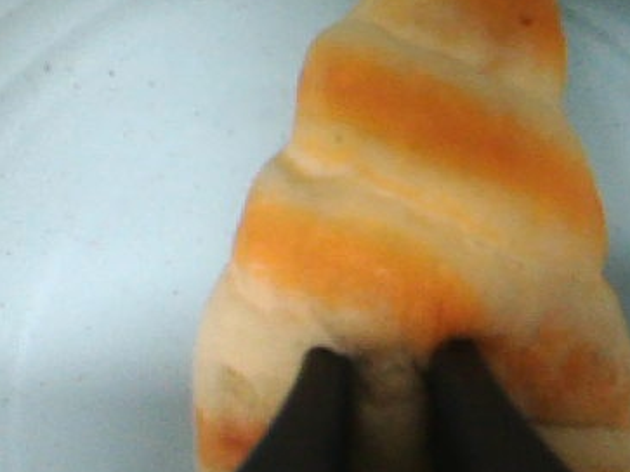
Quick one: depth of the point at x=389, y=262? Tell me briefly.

The point at x=389, y=262 has a depth from the camera of 11.5cm.

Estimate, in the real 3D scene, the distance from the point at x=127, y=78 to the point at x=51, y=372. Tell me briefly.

The vector from the point at x=127, y=78 to the point at x=51, y=372 has a length of 5.4cm.

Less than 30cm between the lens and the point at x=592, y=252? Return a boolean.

true

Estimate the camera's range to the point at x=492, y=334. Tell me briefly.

The camera is separated from the point at x=492, y=334 by 11.7cm.

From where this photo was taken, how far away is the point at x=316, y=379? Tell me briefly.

The distance from the camera to the point at x=316, y=379 is 10.4cm.

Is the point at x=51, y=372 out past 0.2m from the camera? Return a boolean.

false

